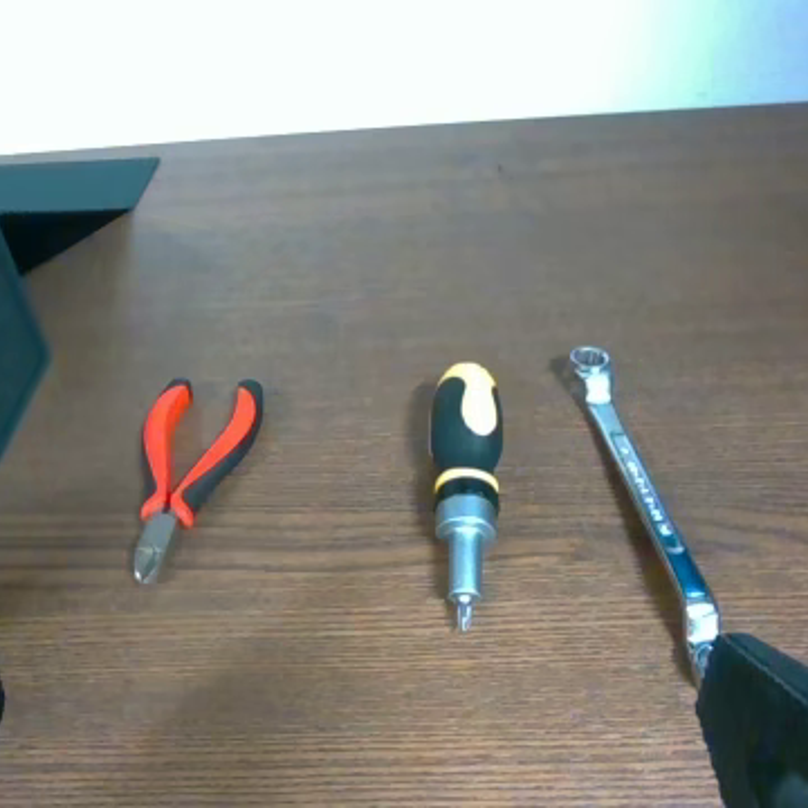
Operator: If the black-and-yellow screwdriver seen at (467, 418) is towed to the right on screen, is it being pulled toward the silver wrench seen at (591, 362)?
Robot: Yes
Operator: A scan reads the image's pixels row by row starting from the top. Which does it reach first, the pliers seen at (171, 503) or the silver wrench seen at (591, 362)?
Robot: The silver wrench
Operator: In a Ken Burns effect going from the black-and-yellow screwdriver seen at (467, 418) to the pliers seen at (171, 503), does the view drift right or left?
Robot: Left
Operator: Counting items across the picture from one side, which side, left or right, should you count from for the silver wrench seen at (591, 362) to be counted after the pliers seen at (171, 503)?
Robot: Left
